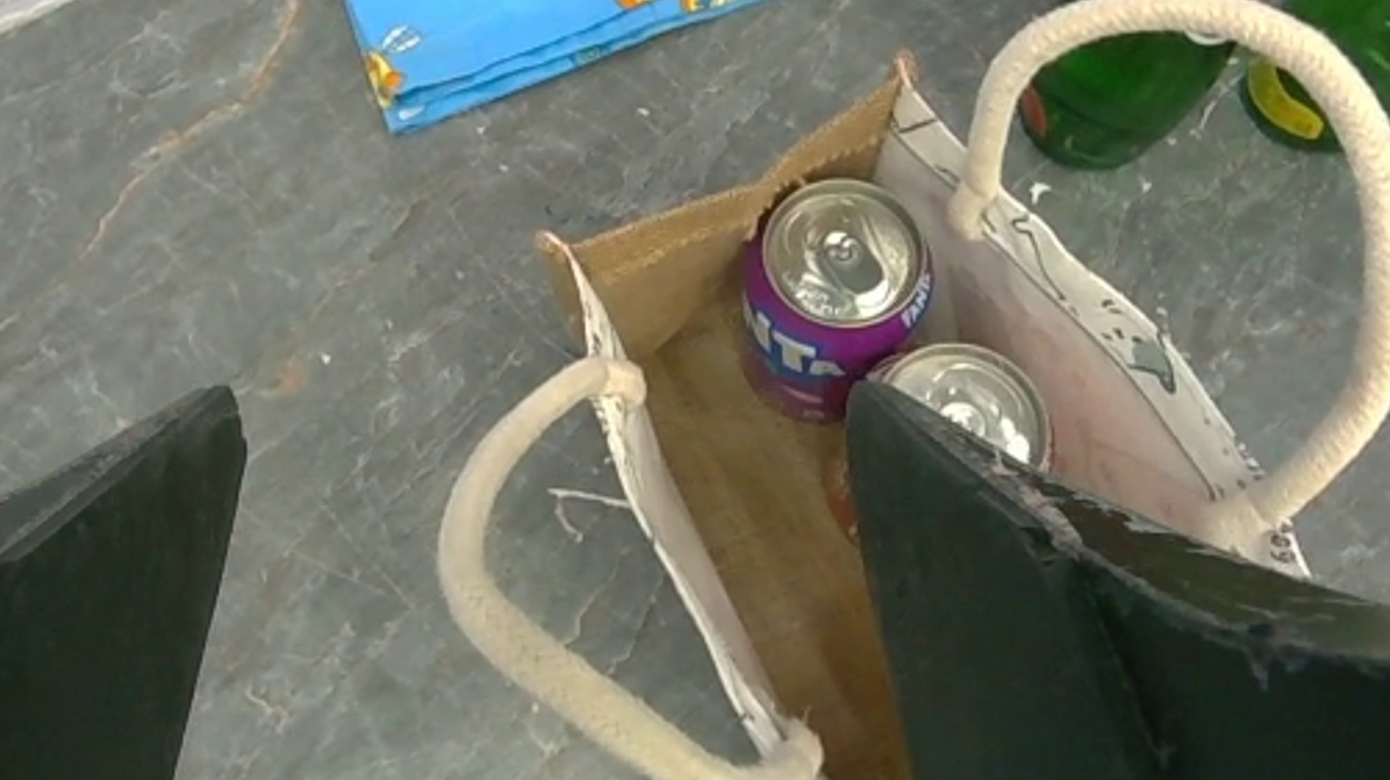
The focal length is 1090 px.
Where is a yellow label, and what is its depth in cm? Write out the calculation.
Pixel: (1274, 101)
Edges: (1248, 69), (1313, 138)
Apparent size = √((1313 - 1248)² + (138 - 69)²) = 95 px
Real size ≈ 3.9 cm
Distance = focal length × real size / apparent size = 1090 × 3.9 / 95 = 44.7 cm
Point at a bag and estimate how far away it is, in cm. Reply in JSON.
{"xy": [725, 476], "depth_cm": 45.0}
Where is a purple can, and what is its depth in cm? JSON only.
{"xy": [836, 273], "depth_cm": 36.1}
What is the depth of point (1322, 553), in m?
0.41
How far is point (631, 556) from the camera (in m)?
0.45
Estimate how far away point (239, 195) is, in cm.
53.8
